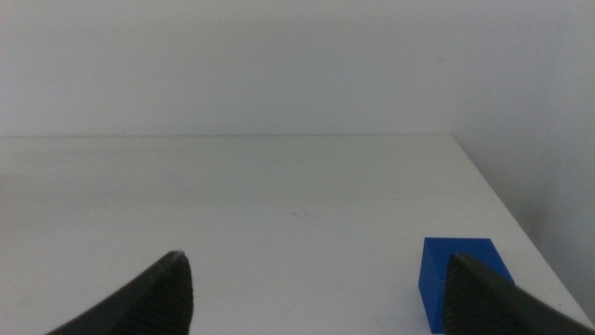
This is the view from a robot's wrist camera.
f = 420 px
Prompt: Sideways, where's the blue cube @ (x=435, y=270) compared to the fingertips?
A: 91 millimeters right
B: 91 millimeters left
Response: A

Prompt: How much more forward travel do the fingers need to be level with the blue cube @ (x=435, y=270)?
A: 46 millimeters
B: 69 millimeters
C: 158 millimeters
D: 105 millimeters
Response: C

